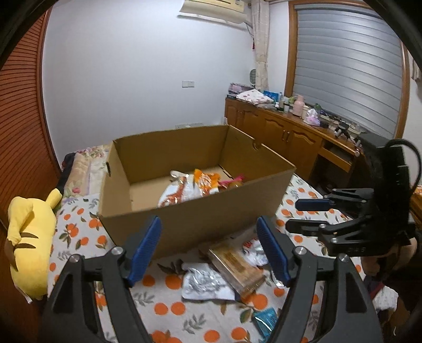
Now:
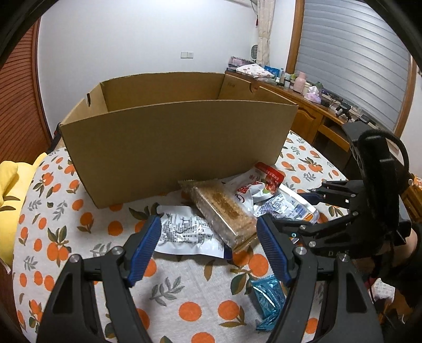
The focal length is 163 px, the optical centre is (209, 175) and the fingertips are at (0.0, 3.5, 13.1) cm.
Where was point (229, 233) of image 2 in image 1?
[238, 284]
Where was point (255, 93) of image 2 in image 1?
[258, 150]
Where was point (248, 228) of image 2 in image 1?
[252, 279]
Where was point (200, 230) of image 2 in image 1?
[216, 282]
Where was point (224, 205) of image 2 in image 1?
[233, 261]
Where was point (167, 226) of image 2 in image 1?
[192, 280]
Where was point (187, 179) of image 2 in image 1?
[203, 241]
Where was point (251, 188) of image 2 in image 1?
[254, 243]
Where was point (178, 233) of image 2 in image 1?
[201, 285]
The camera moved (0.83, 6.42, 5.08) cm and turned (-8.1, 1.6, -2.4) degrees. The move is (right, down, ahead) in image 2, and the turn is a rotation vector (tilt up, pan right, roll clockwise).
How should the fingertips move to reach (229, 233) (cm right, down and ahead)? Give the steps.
Same point in image 1: (238, 284)
Lens distortion: too large to triangulate
Estimated depth ≈ 14.9 cm
Right of the camera ≈ 1.9 cm
Down from the camera ≈ 5.6 cm
From the fingertips = (right, down, depth) - fingertips = (1.9, 5.6, 14.9) - (0.0, 3.5, 13.1) = (1.9, 2.1, 1.8) cm
Would the fingertips close on that exact spot? no
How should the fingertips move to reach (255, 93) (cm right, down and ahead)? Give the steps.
Same point in image 1: (258, 150)
Lens distortion: too large to triangulate
Estimated depth ≈ 28.4 cm
Right of the camera ≈ 9.1 cm
Down from the camera ≈ -16.2 cm
From the fingertips = (right, down, depth) - fingertips = (9.1, -16.2, 28.4) - (0.0, 3.5, 13.1) = (9.1, -19.7, 15.3) cm
Would the fingertips close on that exact spot? no
